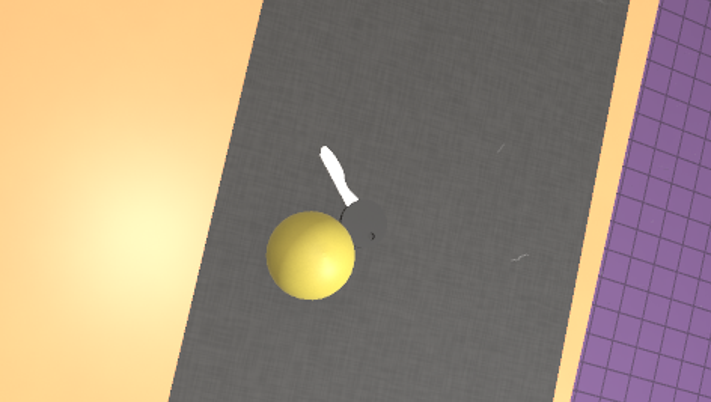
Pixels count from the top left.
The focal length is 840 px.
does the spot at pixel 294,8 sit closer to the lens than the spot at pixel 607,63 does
yes
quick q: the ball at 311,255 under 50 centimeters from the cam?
yes
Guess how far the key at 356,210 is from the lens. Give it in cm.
around 43.3 centimeters
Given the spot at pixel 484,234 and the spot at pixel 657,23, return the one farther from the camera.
the spot at pixel 657,23
